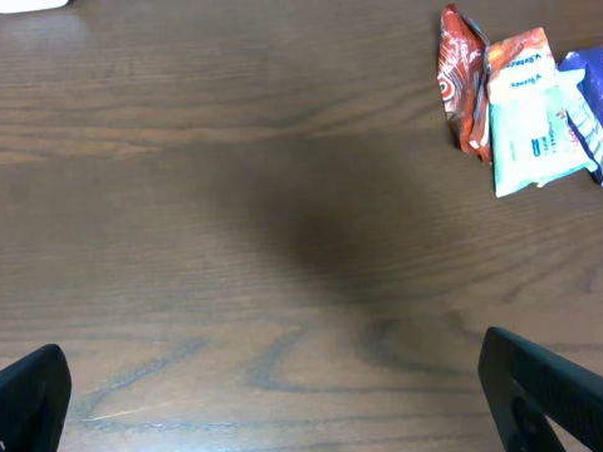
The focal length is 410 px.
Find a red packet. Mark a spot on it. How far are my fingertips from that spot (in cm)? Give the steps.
Where the fingertips would meet: at (263, 373), depth: about 9.5 cm
Red packet: at (464, 42), depth: about 40.9 cm
Ahead = object depth - fingertip depth = 40.9 - 9.5 = 31.4 cm
Right of the fingertips: about 20.3 cm
Down from the fingertips: about -21.9 cm
Total distance = sqrt(ahead^2 + right^2 + down^2) = sqrt(31.4^2 + 20.3^2 + (-21.9)^2) = 43.3 cm
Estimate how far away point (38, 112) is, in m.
0.396
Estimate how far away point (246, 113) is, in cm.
40.4
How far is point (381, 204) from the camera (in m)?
0.376
